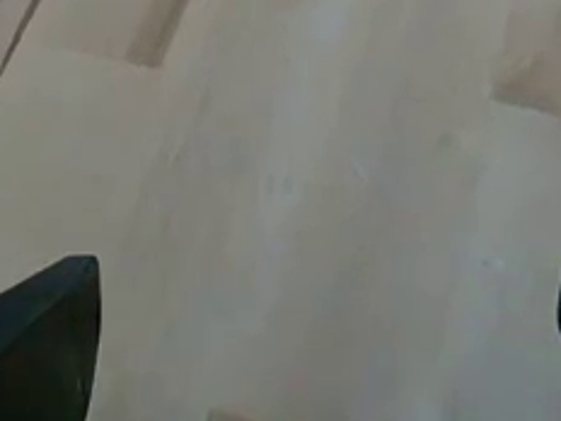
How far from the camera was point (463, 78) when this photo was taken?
0.205 meters

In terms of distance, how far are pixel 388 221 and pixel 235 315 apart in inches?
1.69

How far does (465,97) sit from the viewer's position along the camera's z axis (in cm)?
20.2

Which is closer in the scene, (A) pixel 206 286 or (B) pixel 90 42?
(A) pixel 206 286

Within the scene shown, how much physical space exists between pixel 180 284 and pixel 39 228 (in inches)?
1.57

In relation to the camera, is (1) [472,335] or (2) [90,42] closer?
(1) [472,335]

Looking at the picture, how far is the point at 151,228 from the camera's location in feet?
0.640

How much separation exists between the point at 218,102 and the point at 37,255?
2.39 inches

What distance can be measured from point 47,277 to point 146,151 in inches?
4.29

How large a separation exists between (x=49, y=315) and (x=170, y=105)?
0.422 feet

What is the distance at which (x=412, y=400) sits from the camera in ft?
0.573

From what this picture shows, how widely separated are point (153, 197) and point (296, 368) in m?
0.056

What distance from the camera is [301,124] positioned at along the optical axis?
20.3cm

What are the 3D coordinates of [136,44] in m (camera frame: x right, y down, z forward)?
(-0.041, -0.047, 0.216)

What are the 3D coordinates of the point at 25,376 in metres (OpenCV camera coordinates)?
(-0.026, 0.017, 0.080)

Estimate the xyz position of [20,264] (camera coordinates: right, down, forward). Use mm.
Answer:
(-65, 13, 194)

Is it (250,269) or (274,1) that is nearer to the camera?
(250,269)

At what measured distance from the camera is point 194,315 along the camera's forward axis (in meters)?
0.186

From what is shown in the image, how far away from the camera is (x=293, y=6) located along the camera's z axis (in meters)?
0.218

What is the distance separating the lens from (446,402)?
0.572 ft

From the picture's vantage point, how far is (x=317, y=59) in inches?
8.28
